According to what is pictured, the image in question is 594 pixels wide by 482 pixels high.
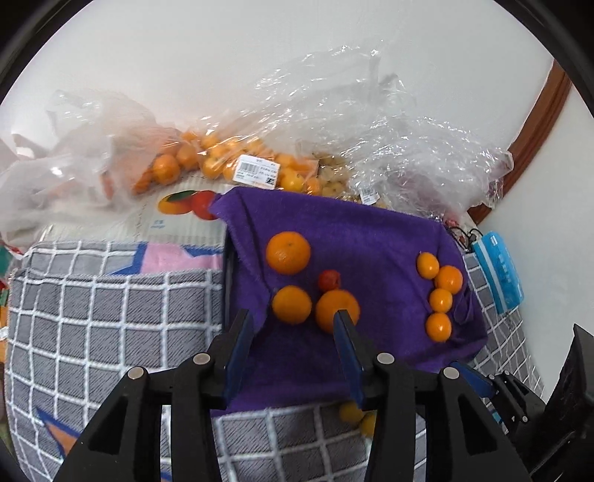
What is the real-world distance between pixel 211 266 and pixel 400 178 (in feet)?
0.859

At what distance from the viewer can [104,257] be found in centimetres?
17.7

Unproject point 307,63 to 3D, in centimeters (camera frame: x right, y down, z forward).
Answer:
(1.6, -21.5, 18.4)

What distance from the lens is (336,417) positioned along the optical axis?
16.2 centimetres

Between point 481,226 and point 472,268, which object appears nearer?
point 472,268

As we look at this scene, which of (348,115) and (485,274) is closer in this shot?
(348,115)

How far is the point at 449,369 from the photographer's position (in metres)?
0.065

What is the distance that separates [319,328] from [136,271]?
0.184 m

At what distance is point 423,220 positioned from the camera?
30.3cm

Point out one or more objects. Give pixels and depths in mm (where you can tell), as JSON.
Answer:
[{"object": "checked blanket", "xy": [111, 315], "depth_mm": 153}, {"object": "purple cloth", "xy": [371, 237], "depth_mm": 290}, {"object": "white wall", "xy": [222, 55]}]

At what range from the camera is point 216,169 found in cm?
26.8

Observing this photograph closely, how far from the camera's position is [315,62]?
0.598 ft

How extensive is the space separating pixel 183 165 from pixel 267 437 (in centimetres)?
32.3

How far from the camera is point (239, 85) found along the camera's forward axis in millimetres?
248

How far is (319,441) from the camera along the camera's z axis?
14.6cm

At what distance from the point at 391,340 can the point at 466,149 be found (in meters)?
0.245

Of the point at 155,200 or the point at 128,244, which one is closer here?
the point at 128,244

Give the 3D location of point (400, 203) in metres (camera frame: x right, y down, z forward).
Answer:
(0.158, -0.079, 0.302)
